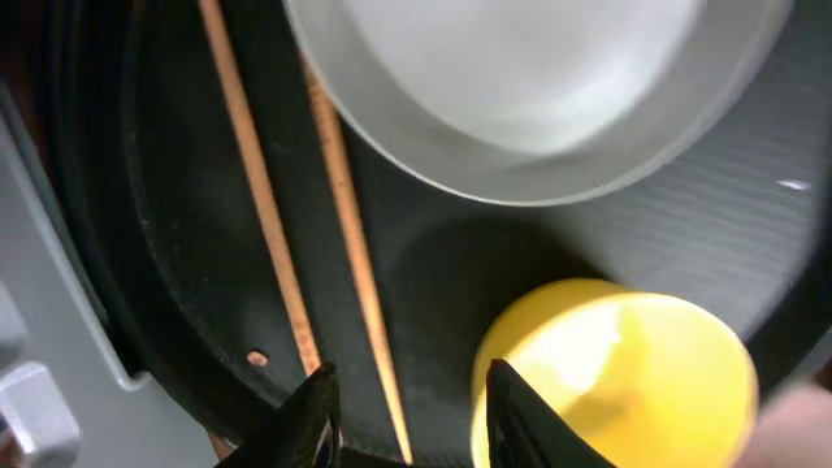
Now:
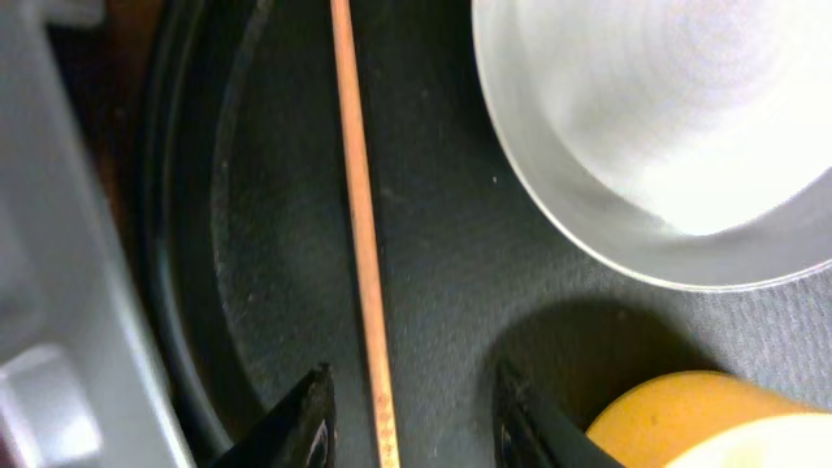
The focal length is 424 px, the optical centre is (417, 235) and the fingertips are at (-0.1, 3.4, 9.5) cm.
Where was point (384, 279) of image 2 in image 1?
[283, 218]
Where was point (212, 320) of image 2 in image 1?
[147, 275]
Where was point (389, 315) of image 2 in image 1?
[293, 247]
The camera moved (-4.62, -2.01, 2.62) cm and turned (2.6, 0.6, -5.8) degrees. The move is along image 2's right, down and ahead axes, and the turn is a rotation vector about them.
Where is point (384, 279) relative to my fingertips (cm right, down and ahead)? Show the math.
In image 1: (283, 218)
Lens distortion: small
With the camera's turn undone = (283, 218) rotated by (-2.6, -0.6, 5.8) degrees = (280, 223)
Disparity in x = 280 - 384 = -104 px
Pixels from centre = 280 - 417 = -137 px
Depth = (focal length × move right - pixels from centre × move ahead) / disparity = (424 × (-4.62) - (-137) × 2.62) / (-104) = (-1958.88 - (-358.94)) / (-104) = -1599.94 / (-104) = 15.4 cm
Right of the camera = (x - centre x) × depth / focal length = (384 - 417) × 15.4 / 424 = -1.2 cm
Down from the camera = (y - centre y) × depth / focal length = (279 - 235) × 15.4 / 424 = 1.6 cm
From the fingertips = (right, down, depth) - fingertips = (-1.2, 1.6, 15.4) - (-0.1, 3.4, 9.5) = (-1.1, -1.8, 5.9) cm
If I closed now, would that point be between the fingertips? no
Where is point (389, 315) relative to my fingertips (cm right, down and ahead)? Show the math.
In image 1: (293, 247)
Lens distortion: small
With the camera's turn undone = (293, 247) rotated by (-2.6, -0.6, 5.8) degrees = (286, 253)
Disparity in x = 286 - 389 = -103 px
Pixels from centre = 286 - 417 = -131 px
Depth = (focal length × move right - pixels from centre × move ahead) / disparity = (424 × (-4.62) - (-131) × 2.62) / (-103) = (-1958.88 - (-343.22)) / (-103) = -1615.66 / (-103) = 15.7 cm
Right of the camera = (x - centre x) × depth / focal length = (389 - 417) × 15.7 / 424 = -1.0 cm
Down from the camera = (y - centre y) × depth / focal length = (315 - 235) × 15.7 / 424 = 3.0 cm
From the fingertips = (right, down, depth) - fingertips = (-1.0, 3.0, 15.7) - (-0.1, 3.4, 9.5) = (-0.9, -0.4, 6.2) cm
If I closed now, would that point be between the fingertips? no
